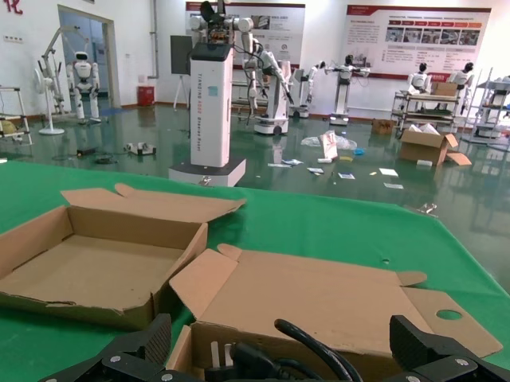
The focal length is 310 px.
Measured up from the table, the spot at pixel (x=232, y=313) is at 4.2cm.
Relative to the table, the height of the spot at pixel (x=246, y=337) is 4.3cm.
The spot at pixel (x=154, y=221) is 4.0cm above the table.
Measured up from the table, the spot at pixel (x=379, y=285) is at 1.8cm.
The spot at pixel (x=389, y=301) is 2.5cm above the table.
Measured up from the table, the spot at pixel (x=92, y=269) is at 0.0cm.
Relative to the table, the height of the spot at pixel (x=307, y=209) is 0.0cm.
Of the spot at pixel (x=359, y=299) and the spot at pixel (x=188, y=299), the spot at pixel (x=359, y=299) is lower.
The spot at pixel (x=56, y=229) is 2.2cm above the table.
